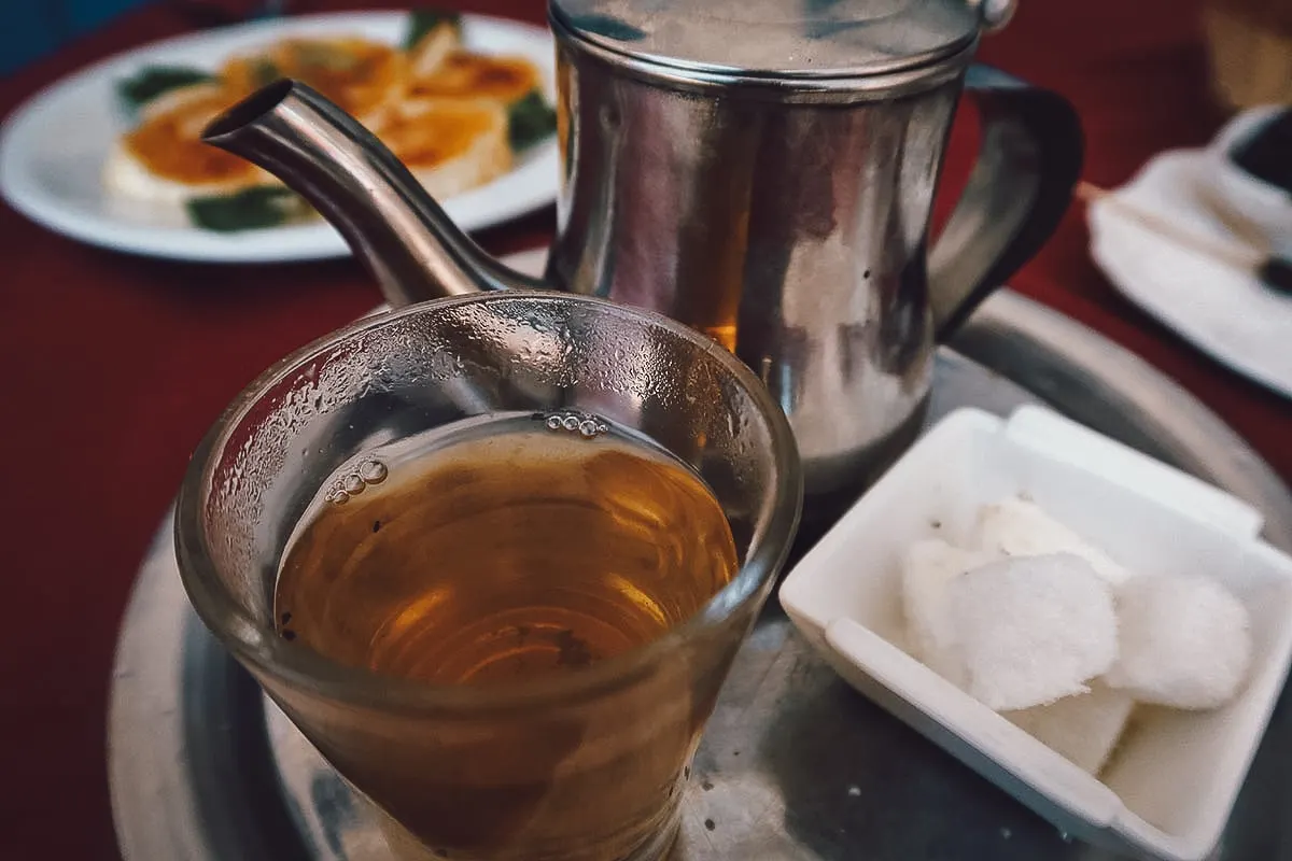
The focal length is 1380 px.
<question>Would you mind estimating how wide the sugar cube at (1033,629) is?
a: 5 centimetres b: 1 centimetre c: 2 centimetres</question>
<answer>c: 2 centimetres</answer>
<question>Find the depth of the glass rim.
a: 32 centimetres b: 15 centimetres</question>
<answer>b: 15 centimetres</answer>
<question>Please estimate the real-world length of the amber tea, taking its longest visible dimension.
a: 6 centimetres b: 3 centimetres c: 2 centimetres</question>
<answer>a: 6 centimetres</answer>
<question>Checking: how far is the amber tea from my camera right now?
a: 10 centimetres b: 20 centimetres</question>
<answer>b: 20 centimetres</answer>
